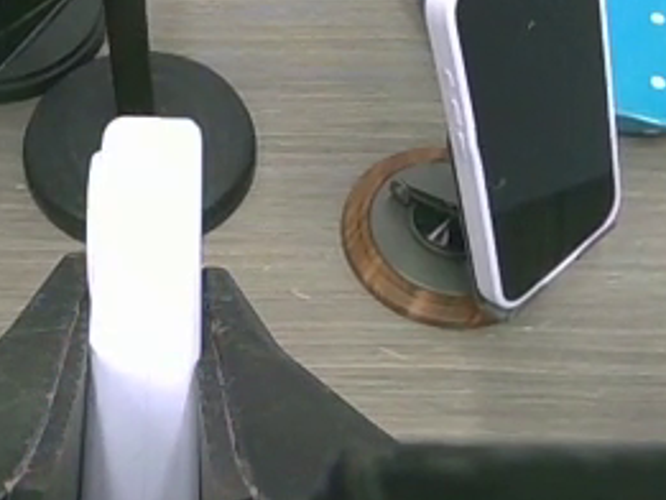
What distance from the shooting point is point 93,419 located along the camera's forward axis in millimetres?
103

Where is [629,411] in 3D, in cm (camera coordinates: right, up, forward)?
(11.7, -6.5, 43.7)

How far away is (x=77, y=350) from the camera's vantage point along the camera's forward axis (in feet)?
0.34

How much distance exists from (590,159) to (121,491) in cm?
33.2

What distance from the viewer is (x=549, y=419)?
1.416 feet

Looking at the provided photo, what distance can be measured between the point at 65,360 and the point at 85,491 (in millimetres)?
13

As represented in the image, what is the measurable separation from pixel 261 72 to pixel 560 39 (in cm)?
18.9

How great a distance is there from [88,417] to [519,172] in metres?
0.29

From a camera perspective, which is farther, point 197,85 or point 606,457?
point 197,85

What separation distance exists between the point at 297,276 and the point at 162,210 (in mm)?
343

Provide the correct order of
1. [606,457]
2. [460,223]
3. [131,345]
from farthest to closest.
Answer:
[460,223]
[131,345]
[606,457]

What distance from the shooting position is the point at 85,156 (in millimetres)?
450

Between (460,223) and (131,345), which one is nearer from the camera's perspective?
(131,345)

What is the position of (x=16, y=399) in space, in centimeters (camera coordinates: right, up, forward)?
(-2.9, -1.4, 8.8)

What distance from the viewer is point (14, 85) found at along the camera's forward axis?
47.7 cm

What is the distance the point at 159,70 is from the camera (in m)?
0.48

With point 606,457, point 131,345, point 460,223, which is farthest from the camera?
point 460,223

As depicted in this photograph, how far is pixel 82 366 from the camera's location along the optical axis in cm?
10.2

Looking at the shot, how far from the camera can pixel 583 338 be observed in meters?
0.45

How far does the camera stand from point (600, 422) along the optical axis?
1.423 feet

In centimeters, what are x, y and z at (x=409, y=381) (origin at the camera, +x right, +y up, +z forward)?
(3.0, -5.4, 43.3)

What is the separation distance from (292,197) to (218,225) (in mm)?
38
